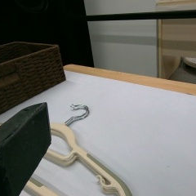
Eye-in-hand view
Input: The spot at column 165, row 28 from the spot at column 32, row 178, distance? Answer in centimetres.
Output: Roughly 144.1 cm.
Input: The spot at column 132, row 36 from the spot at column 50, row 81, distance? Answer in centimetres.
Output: Roughly 117.4 cm.
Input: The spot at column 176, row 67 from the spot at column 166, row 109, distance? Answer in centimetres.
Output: Roughly 172.5 cm.
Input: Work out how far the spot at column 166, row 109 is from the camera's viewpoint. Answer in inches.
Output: 15.1 in, roughly.
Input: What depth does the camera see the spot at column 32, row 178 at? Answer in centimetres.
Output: It's 29.4 cm away.
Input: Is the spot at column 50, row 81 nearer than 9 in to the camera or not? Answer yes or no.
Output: no
